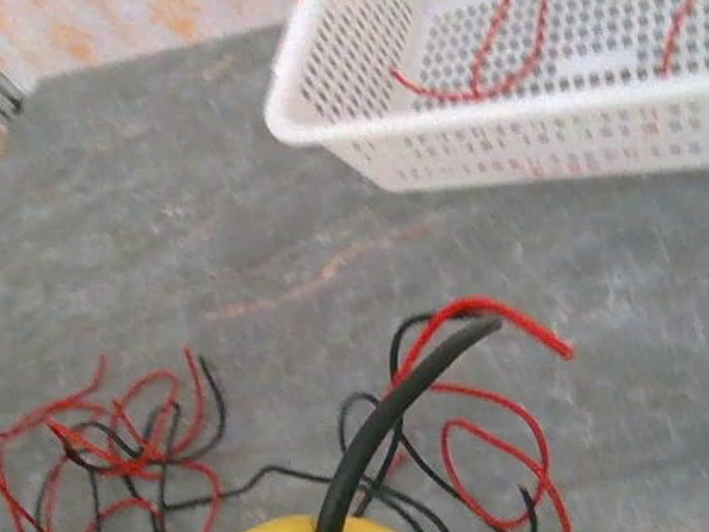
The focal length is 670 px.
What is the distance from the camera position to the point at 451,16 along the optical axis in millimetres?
538

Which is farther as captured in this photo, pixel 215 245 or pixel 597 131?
pixel 215 245

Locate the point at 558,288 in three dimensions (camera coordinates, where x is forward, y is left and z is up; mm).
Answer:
(386, -117, -13)

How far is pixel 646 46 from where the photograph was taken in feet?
1.454

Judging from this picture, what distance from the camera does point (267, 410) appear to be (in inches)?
16.35

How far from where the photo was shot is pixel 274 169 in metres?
0.533

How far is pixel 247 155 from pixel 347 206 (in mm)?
122

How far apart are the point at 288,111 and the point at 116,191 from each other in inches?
10.50

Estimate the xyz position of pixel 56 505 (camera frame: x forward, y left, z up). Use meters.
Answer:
(0.437, 0.204, -0.164)

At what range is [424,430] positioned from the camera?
1.213 feet

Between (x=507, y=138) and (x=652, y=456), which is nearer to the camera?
(x=652, y=456)

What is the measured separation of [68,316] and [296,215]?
0.210m

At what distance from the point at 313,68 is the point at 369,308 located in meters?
0.158

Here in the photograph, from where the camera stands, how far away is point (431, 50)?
52.8 centimetres

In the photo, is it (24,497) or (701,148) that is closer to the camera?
(701,148)

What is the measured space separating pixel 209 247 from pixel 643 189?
30.7cm

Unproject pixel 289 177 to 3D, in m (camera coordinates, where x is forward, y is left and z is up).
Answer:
(0.521, 0.051, 0.068)

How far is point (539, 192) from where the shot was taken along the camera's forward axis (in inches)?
16.76

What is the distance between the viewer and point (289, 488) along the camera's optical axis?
38.0cm

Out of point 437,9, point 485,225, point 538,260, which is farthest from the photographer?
point 437,9

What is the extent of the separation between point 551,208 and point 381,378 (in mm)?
148

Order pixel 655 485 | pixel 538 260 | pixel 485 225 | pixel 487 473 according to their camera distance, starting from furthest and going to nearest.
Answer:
pixel 485 225 → pixel 538 260 → pixel 487 473 → pixel 655 485

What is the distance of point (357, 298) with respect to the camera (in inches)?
17.11
